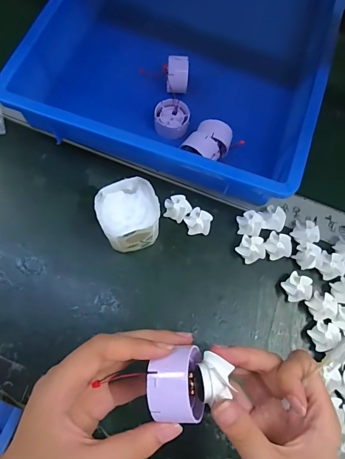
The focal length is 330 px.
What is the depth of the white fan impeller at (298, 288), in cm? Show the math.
Endpoints: (280, 286), (312, 286)
Actual span ≈ 3.8 cm
Apparent span = 312 - 280 = 32 px
Distance = focal length · actual span / apparent span = 330 · 3.8 / 32 = 39.2 cm
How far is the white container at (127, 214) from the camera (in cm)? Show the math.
Endpoints: (127, 178), (127, 252)
Actual span ≈ 8.6 cm
Apparent span = 252 - 178 = 74 px
Distance = focal length · actual span / apparent span = 330 · 8.6 / 74 = 38.4 cm
